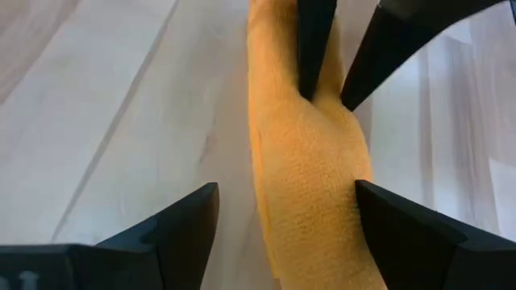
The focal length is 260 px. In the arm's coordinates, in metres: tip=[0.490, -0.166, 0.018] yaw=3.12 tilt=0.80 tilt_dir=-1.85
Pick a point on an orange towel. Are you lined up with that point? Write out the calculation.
Orange towel: pixel (310, 157)
Where the gripper would land if lowered vertically: (284, 193)
Offset right in the image ≈ 0.011 m
Offset up in the image ≈ 0.015 m
Image right, in the arm's axes = (cos(yaw), sin(yaw)) = (cos(3.12), sin(3.12)) = (-1.000, 0.022)
Image up, in the arm's axes = (-sin(yaw), cos(yaw)) = (-0.022, -1.000)
Move = offset right × image right + offset up × image up = 0.011 × (-1.000, 0.022) + 0.015 × (-0.022, -1.000) = (-0.011, -0.015) m
New position = tip + move = (0.490, -0.166) + (-0.011, -0.015) = (0.479, -0.181) m
Length of the move = √((-0.011)² + (-0.015)²) = 0.019 m
Lined up (within 0.02 m)? 0.019 < 0.02, so yes
